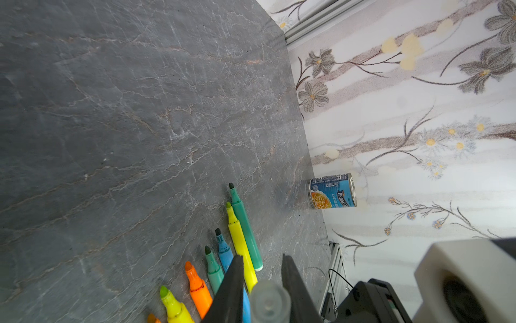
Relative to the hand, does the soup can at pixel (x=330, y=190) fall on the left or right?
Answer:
right
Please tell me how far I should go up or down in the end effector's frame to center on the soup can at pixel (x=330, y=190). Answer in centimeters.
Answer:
19.1 cm down
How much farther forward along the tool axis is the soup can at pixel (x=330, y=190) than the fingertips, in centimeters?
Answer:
32.6 cm
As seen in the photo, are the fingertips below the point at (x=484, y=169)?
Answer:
yes
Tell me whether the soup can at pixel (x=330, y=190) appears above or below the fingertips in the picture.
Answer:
above
